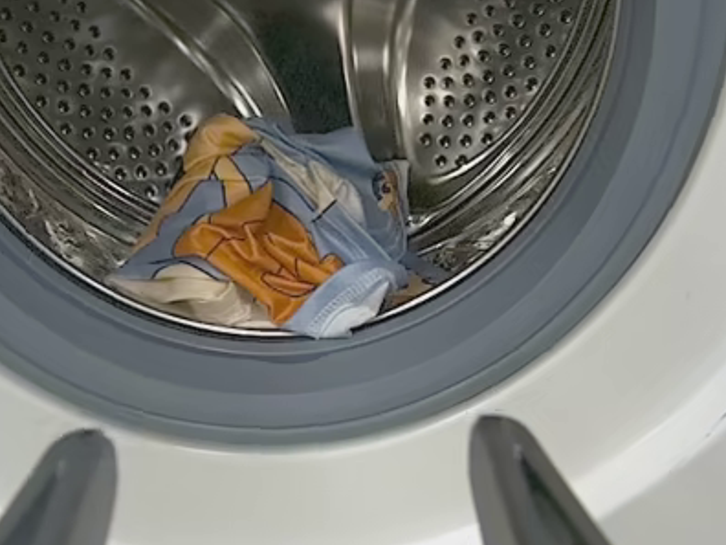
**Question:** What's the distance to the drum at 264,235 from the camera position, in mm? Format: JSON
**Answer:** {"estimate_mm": 470}

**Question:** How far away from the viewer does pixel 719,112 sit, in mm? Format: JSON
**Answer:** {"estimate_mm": 333}

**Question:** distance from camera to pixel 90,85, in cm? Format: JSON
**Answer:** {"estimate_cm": 66.9}

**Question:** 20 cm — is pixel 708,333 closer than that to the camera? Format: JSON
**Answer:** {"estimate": false}

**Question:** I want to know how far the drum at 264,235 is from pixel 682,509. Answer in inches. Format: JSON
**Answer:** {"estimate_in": 9.4}

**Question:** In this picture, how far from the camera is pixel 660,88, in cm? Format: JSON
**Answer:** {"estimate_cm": 32.3}

